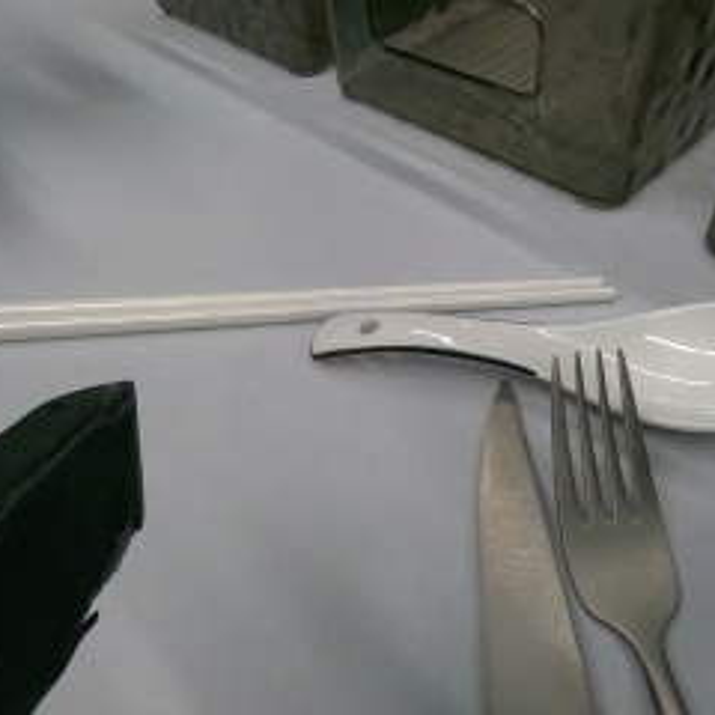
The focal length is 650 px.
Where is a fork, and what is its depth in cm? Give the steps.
Pixel: (621, 561)
Opposite edges: (563, 549), (661, 525)
Size in the image = √((661 − 563)² + (549 − 525)²) = 101 px
Physical size ≈ 2.3 cm
Depth = focal length × physical size ÷ size in the image = 650 × 2.3 ÷ 101 = 14.8 cm
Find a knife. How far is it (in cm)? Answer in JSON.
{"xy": [531, 662], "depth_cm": 13.4}
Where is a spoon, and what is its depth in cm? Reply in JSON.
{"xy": [713, 350], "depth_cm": 17.2}
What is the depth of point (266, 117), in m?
0.296
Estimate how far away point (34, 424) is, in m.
0.071
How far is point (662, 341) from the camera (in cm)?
17.6
